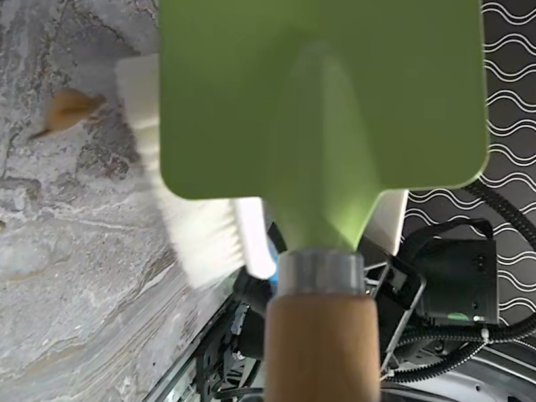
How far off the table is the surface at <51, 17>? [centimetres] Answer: 0.0
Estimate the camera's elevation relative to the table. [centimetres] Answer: 19.8
